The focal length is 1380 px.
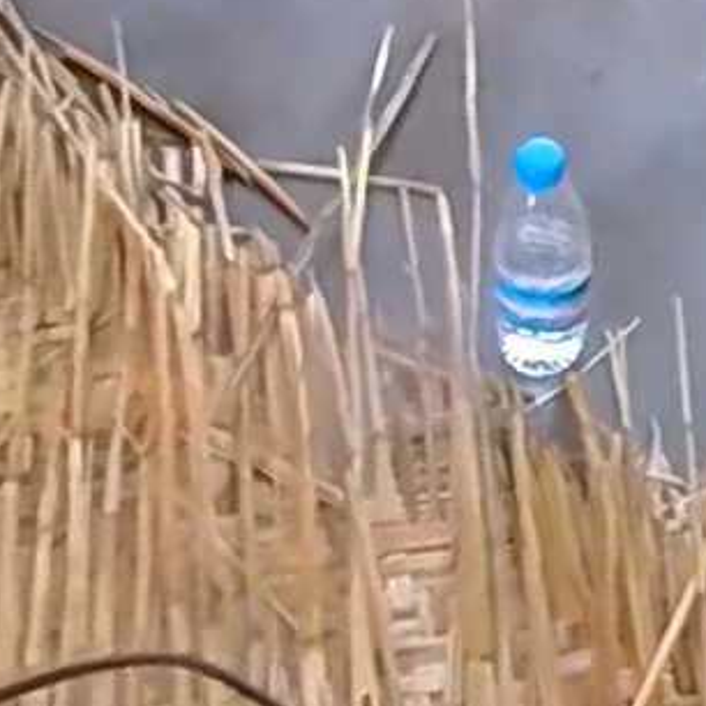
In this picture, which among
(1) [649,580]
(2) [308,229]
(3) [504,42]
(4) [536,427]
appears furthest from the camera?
(3) [504,42]

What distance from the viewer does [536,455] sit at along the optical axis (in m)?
0.98

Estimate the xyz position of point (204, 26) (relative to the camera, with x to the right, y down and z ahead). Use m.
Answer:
(-0.133, -0.295, 1.282)

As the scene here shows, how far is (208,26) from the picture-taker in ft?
4.21

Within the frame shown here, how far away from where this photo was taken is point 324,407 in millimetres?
1012

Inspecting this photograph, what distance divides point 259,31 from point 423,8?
0.490 ft

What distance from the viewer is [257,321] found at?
3.435 ft

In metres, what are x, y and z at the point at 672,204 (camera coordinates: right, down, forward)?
(0.260, -0.121, 1.111)

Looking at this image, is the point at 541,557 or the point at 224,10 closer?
the point at 541,557

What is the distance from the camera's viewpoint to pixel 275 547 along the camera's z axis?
3.139ft

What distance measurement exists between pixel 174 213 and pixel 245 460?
256 millimetres

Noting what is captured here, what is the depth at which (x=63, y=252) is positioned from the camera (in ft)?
3.65

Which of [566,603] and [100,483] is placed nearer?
[566,603]

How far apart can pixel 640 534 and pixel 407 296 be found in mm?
304

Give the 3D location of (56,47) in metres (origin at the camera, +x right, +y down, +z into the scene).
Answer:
(-0.264, -0.274, 1.287)

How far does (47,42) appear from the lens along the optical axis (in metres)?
1.28

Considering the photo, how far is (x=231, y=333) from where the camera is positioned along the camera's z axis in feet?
3.43

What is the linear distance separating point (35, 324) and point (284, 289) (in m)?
0.19

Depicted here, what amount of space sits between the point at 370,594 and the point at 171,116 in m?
0.49

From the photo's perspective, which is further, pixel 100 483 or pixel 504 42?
pixel 504 42

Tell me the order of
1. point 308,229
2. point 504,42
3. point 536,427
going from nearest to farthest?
point 536,427, point 308,229, point 504,42

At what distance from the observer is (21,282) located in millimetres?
1102

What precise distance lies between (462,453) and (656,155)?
0.34m
